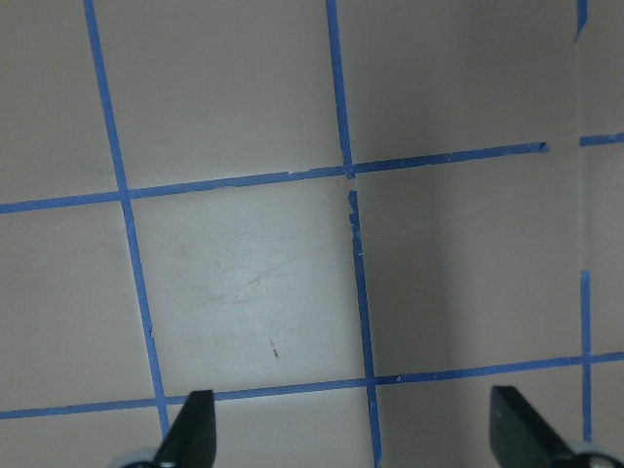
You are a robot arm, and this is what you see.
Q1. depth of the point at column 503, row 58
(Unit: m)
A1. 0.448 m

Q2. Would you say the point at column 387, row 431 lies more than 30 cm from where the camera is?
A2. yes

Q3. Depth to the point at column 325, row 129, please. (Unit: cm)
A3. 46.5 cm

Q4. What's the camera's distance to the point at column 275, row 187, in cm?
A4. 47.6 cm

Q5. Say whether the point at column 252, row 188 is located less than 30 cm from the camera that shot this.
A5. no

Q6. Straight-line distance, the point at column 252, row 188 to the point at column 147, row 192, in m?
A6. 0.111 m

